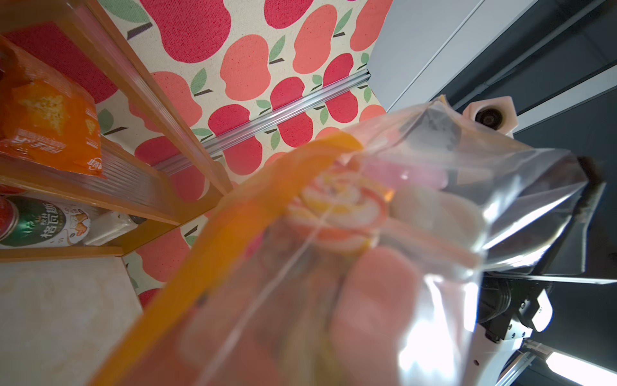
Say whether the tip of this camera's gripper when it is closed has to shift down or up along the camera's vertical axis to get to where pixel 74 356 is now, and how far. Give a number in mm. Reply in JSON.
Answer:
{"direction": "down", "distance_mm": 192}

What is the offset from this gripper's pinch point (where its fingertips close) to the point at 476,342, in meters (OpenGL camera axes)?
(0.213, -0.127, -0.171)

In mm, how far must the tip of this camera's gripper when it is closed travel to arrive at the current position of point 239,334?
44

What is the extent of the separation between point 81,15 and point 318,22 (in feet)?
1.726

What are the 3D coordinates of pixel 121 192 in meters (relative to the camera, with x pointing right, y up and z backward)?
(-0.302, -0.006, -0.356)

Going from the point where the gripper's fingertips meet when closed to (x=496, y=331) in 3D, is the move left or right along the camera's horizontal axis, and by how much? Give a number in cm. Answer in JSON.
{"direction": "right", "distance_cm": 22.3}

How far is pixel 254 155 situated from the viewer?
2.366 feet

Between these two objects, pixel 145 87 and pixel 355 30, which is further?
pixel 355 30

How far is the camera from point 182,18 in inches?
14.51

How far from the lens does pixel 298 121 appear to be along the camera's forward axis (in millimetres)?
769

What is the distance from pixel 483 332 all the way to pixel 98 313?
0.623 m

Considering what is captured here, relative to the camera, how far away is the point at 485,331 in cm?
26.1

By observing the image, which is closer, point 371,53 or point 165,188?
point 165,188

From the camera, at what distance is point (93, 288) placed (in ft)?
1.381

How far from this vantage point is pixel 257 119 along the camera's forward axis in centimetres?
72.4

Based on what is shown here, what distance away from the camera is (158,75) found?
1.391 ft

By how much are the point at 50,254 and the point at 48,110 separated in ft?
0.836

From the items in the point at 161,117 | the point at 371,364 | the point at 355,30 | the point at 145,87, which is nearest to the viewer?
the point at 371,364

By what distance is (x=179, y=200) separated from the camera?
21.76 inches

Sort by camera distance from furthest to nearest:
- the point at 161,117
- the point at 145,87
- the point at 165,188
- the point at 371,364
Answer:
1. the point at 165,188
2. the point at 161,117
3. the point at 145,87
4. the point at 371,364

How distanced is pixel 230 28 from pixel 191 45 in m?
0.083

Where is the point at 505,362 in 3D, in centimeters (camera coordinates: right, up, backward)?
(23.2, -18.7, -24.8)

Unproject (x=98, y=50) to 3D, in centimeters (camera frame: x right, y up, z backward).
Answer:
(-13.9, 8.7, -14.5)

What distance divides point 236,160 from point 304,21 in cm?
41.2

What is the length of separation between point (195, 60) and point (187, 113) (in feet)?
0.478

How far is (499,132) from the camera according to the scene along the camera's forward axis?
0.567 feet
